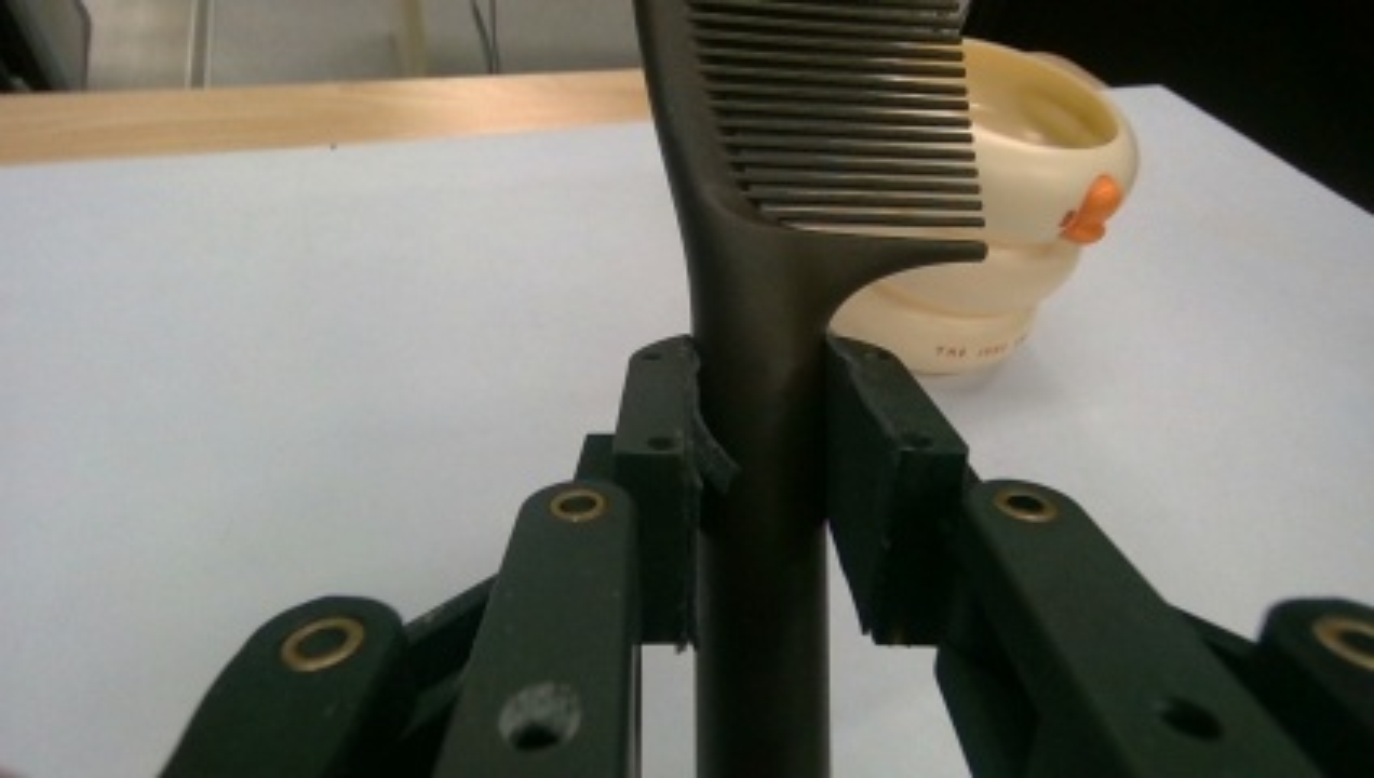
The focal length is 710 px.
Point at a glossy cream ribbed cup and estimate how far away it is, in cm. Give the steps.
Location: (947, 316)
Opposite edges: (928, 370), (1068, 70)
Span in pixels = sqrt((1068 - 928)^2 + (370 - 70)^2) = 331 px
Physical span ≈ 12.1 cm
Distance = focal length * physical span / span in pixels = 710 * 12.1 / 331 = 26.0 cm
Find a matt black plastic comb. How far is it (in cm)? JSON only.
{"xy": [808, 102], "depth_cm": 9.3}
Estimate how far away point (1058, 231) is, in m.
0.23
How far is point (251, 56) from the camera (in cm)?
172.3
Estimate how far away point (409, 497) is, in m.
0.21
